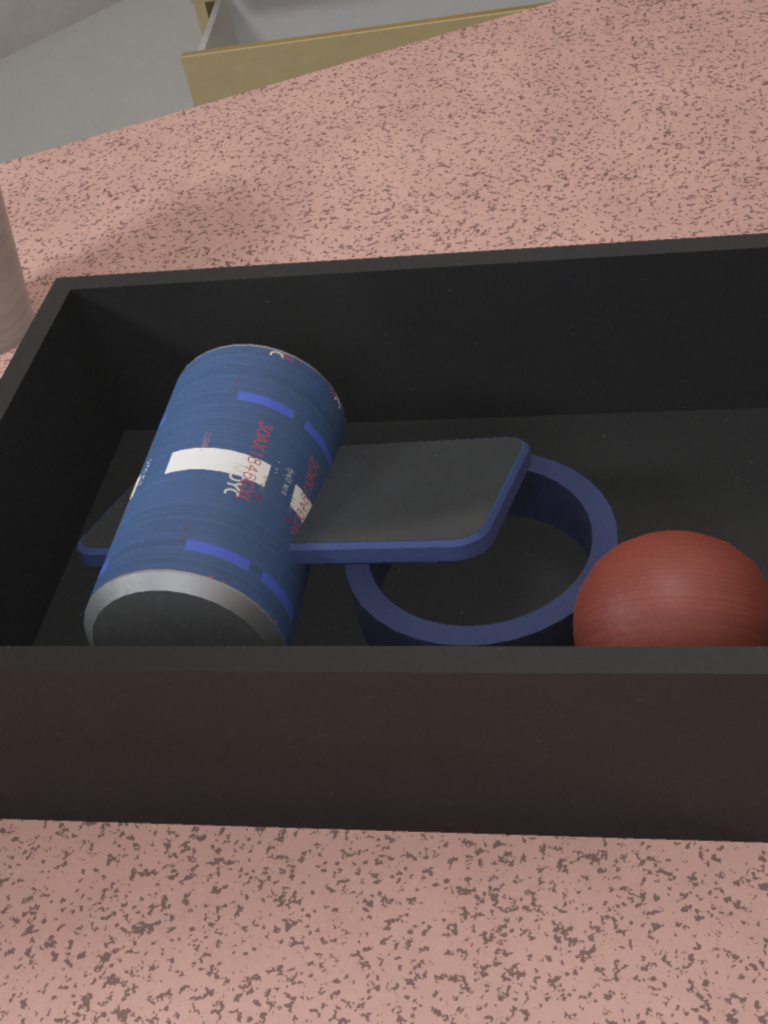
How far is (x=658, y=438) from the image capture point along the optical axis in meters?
0.518

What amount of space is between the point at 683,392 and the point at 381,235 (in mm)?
204

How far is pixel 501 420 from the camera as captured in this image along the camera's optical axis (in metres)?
0.542

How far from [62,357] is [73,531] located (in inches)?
2.64

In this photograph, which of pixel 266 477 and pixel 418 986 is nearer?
pixel 418 986

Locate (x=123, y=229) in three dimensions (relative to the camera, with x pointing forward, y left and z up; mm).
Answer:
(710, 136, 147)

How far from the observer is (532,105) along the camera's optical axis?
73.4cm

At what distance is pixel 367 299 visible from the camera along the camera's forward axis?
1.682ft

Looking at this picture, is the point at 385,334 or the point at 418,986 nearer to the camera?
the point at 418,986

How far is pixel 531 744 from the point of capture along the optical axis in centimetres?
37.4

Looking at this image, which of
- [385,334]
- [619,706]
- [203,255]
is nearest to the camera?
[619,706]

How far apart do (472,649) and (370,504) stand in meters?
0.106

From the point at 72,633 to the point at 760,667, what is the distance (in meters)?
0.257

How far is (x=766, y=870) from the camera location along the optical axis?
38.3 centimetres

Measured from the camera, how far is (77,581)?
1.687 ft

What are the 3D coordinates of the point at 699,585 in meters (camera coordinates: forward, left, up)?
(0.383, -0.089, -0.021)

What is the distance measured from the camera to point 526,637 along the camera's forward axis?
16.79 inches
